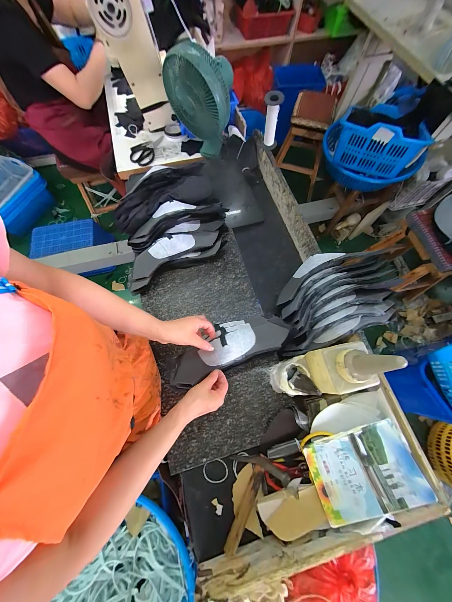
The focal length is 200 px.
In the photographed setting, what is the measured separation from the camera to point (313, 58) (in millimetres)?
1505

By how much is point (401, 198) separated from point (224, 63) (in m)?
1.208

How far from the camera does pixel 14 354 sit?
16.9 cm

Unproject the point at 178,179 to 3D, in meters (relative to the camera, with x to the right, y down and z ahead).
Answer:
(-0.158, -0.410, 0.682)

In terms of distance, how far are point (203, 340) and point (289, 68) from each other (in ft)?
6.811

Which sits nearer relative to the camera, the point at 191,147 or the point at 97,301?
the point at 97,301

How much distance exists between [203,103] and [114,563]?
1.381 meters

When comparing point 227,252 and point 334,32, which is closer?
point 227,252

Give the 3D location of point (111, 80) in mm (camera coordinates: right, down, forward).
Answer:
(-582, -1125, 1033)

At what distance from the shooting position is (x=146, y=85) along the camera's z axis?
730mm

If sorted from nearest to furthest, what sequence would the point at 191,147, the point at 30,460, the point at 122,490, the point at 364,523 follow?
the point at 30,460
the point at 122,490
the point at 364,523
the point at 191,147

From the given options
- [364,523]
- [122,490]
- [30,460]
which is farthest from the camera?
[364,523]

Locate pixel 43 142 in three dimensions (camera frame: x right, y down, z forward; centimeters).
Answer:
(-139.3, -120.5, 154.2)

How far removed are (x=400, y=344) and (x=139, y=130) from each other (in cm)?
180.3

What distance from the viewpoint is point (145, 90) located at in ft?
2.479

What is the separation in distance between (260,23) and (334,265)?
1815 millimetres

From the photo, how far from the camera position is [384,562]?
1028 millimetres

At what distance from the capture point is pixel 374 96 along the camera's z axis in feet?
4.597

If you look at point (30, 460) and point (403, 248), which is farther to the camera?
point (403, 248)

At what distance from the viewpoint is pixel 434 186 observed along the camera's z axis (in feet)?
3.736

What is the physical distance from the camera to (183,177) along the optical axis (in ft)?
2.233

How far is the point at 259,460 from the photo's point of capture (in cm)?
47.9

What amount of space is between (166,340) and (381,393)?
0.518 meters
